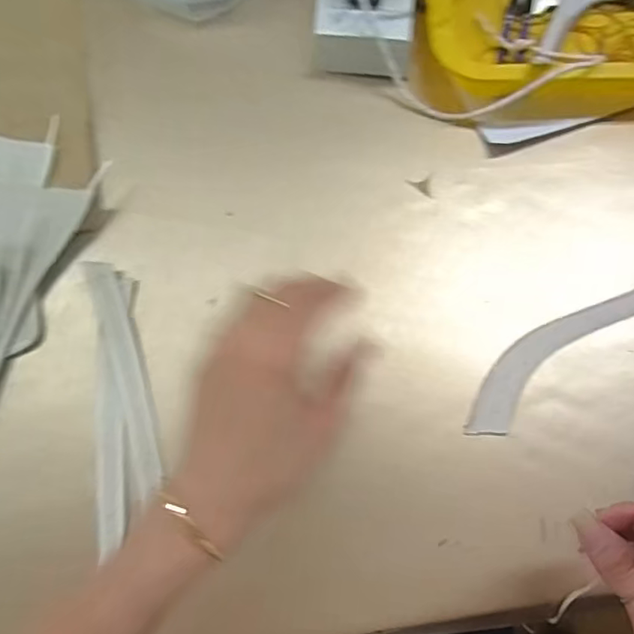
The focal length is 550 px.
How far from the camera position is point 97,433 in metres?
0.382

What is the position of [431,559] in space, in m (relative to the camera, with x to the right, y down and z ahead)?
(0.077, 0.162, 0.345)

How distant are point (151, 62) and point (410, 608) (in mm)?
432

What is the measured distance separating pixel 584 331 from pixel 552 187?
0.116 metres

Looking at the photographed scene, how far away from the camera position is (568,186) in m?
0.411

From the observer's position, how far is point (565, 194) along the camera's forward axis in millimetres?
409

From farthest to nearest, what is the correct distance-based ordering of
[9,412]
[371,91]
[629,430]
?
[371,91] > [9,412] > [629,430]

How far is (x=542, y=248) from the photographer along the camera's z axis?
39.4cm

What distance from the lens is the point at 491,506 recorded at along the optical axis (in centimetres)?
34.8

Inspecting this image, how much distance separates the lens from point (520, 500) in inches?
13.67

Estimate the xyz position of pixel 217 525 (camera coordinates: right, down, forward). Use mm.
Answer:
(-45, 98, 259)

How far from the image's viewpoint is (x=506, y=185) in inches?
16.17

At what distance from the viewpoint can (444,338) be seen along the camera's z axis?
0.388 metres

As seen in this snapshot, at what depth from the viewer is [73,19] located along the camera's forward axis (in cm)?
47.1

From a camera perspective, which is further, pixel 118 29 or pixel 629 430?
pixel 118 29

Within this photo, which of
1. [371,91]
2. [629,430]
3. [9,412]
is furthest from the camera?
[371,91]

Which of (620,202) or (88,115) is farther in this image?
(88,115)

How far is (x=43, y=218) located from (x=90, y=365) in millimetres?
103

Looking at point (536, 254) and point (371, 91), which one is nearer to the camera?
point (536, 254)

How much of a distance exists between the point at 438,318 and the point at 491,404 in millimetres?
73

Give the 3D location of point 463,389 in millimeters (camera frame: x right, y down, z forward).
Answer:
(104, 51, 374)

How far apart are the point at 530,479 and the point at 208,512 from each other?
21.5cm

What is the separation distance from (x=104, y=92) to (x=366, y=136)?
191 mm
